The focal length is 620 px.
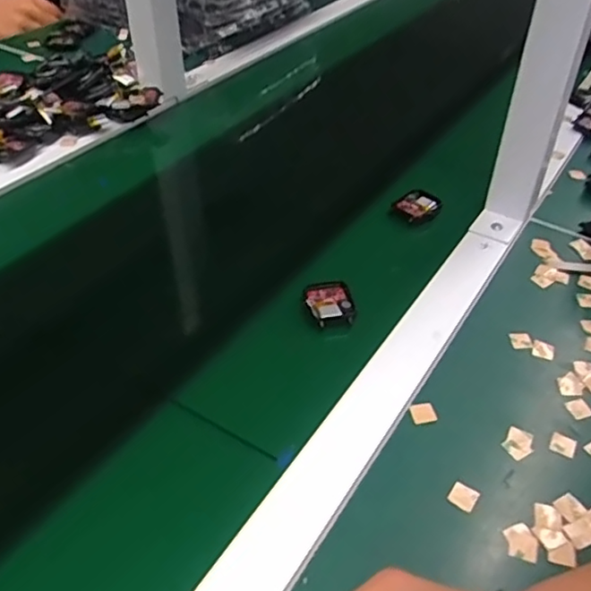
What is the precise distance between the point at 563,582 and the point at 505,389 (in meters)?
0.172

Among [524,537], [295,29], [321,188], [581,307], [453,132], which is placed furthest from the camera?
[295,29]

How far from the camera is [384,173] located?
71.4 centimetres

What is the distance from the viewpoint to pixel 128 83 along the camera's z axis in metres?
0.776

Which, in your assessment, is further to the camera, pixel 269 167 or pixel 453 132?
pixel 269 167

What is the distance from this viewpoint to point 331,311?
48.4 centimetres

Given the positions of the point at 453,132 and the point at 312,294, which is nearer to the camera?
the point at 312,294

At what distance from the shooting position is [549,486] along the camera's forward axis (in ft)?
1.218

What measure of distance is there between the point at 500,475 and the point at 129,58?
0.666m

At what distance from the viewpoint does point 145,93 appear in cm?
73.0

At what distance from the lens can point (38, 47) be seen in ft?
2.997

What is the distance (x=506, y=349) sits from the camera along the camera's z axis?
460 millimetres

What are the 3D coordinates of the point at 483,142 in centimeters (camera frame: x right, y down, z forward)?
(17.3, -14.1, 56.1)

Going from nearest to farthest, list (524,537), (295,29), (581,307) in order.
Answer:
1. (524,537)
2. (581,307)
3. (295,29)

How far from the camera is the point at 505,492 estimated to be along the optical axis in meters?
0.368

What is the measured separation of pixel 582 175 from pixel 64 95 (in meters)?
0.596

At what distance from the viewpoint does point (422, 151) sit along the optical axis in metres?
0.648

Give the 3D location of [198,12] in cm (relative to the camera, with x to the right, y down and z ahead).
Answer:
(-13.3, -38.9, 86.1)

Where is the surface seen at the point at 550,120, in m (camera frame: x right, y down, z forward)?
(0.226, -0.155, 0.535)

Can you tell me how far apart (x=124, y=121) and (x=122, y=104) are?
0.021 m

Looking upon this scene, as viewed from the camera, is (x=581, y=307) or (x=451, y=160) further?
(x=451, y=160)

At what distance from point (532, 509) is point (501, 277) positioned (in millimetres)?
225

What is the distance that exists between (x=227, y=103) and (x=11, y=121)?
32.6cm
